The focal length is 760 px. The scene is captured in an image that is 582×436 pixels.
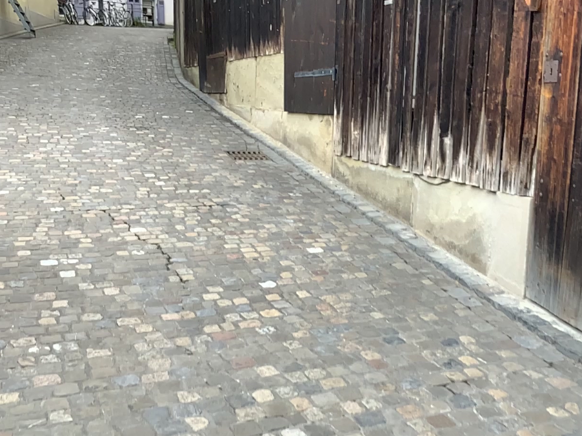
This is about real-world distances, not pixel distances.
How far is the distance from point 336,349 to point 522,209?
136 centimetres

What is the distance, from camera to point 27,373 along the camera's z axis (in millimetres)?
3006

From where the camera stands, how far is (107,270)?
167 inches

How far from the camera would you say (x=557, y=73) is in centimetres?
366

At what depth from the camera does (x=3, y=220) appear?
498cm

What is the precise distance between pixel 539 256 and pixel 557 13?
118cm

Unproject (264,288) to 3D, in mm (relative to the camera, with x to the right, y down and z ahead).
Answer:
(-144, 381, 4110)

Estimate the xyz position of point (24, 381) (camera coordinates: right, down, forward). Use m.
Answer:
(-1.03, 0.63, 2.95)

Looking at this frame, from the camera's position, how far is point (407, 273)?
446cm

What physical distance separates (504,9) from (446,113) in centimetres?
84

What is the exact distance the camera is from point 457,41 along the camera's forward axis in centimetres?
459

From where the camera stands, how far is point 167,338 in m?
3.42

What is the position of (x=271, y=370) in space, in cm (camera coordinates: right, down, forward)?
(-8, 63, 313)

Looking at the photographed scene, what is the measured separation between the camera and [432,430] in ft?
8.81

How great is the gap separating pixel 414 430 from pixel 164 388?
976 millimetres

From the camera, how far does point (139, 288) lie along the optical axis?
4.01 m
